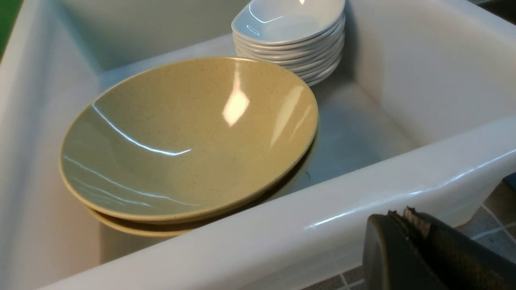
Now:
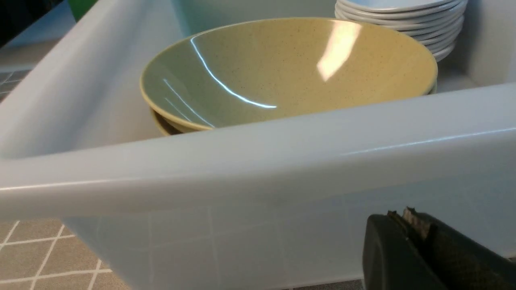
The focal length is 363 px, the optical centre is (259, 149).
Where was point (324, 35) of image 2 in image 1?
[226, 72]
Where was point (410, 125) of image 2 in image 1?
[281, 228]
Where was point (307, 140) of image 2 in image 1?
[209, 255]
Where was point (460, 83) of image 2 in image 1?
[351, 90]
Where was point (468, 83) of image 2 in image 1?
[357, 89]
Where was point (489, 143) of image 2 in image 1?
[335, 232]
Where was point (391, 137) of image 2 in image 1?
[268, 241]
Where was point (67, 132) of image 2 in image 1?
[3, 249]
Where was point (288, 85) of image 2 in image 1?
[202, 121]
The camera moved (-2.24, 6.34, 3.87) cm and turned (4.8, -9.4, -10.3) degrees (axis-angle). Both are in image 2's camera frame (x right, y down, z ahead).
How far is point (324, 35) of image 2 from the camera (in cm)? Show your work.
Same point in image 1: (226, 72)
Lens distortion: small
Corrected for the turn = (226, 72) rotated by (-4.8, 9.4, 10.3) degrees = (297, 104)
Disparity in y = 104 − 35 = 69 px
Pixels from centre = 104 − 149 = -45 px
Depth = (focal length × move down − pixels from centre × move ahead) ÷ disparity = (363 × 6.34 − (-45) × 3.87) ÷ 69 = (2301.42 − (-174.15)) ÷ 69 = 2475.57 ÷ 69 = 35.9 cm
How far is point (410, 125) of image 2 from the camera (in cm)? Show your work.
Same point in image 1: (281, 228)
Lens distortion: small
Corrected for the turn = (281, 228) rotated by (-4.8, 9.4, 10.3) degrees = (325, 271)
Disparity in y = 271 − 125 = 146 px
Pixels from centre = 271 − 149 = 122 px
Depth = (focal length × move down − pixels from centre × move ahead) ÷ disparity = (363 × 6.34 − 122 × 3.87) ÷ 146 = (2301.42 − 472.14) ÷ 146 = 1829.28 ÷ 146 = 12.5 cm
